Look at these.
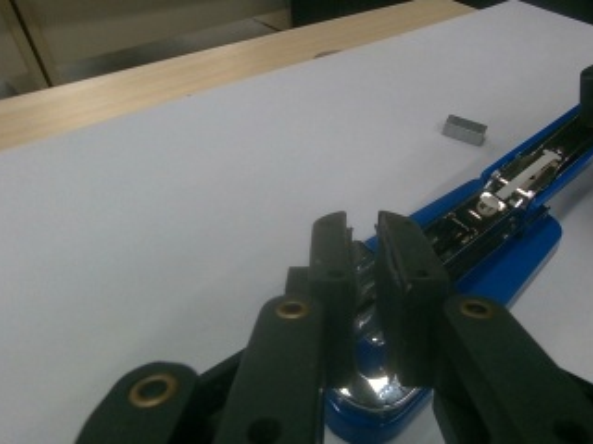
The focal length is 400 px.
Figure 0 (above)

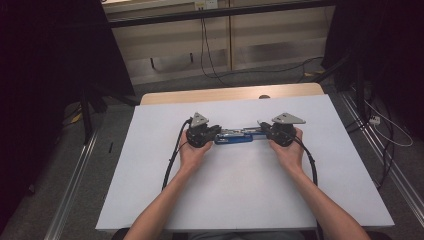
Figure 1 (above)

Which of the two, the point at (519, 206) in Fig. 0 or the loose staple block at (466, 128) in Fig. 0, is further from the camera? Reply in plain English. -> The loose staple block at (466, 128) in Fig. 0 is the farther one.
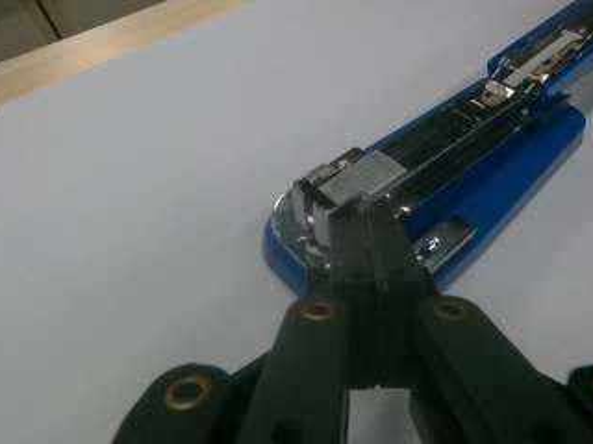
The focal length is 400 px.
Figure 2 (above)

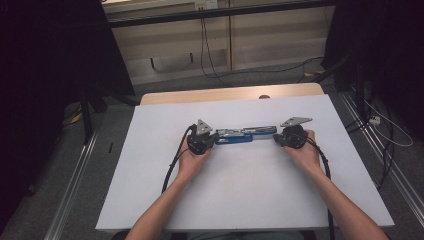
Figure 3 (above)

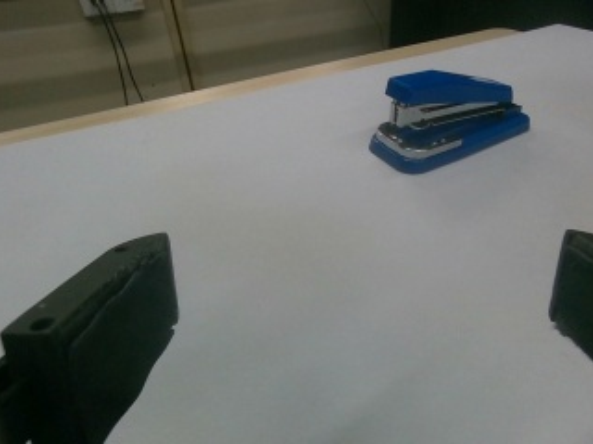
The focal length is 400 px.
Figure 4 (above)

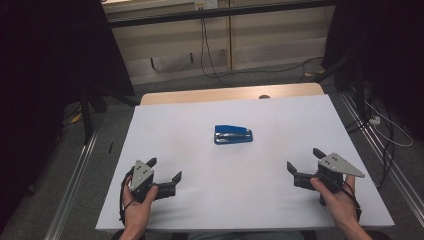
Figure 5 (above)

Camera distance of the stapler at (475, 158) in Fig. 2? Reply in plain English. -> I'd estimate 5.0 inches.
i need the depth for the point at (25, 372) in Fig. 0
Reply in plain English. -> About 5.3 inches.
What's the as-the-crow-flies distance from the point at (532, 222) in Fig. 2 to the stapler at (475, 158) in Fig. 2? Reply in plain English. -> Straight line: 1.3 inches.
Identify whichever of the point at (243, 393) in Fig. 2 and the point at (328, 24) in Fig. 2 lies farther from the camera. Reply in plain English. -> The point at (328, 24) in Fig. 2 is further away.
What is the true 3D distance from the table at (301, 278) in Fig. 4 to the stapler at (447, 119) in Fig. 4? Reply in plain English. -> I get 6.7 inches.
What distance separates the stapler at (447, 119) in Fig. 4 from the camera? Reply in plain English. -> It's roughly 11.4 inches from the lens.
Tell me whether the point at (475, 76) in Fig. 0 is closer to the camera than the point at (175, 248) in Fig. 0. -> No
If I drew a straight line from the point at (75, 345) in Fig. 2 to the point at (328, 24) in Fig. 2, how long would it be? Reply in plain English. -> It's about 8.2 inches.
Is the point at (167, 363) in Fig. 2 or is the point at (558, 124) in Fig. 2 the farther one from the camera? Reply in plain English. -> The point at (558, 124) in Fig. 2, by depth.
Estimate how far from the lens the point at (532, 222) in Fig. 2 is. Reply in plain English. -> The camera is 5.4 inches from the point at (532, 222) in Fig. 2.
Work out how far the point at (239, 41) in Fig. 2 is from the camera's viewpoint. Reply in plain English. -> Depth: 9.2 inches.
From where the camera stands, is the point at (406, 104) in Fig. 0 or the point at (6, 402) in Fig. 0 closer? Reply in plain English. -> The point at (6, 402) in Fig. 0.
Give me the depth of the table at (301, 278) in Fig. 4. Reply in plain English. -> About 8.4 inches from the camera.
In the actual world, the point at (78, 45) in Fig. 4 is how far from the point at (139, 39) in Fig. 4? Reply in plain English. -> Somewhere around 7.0 inches.
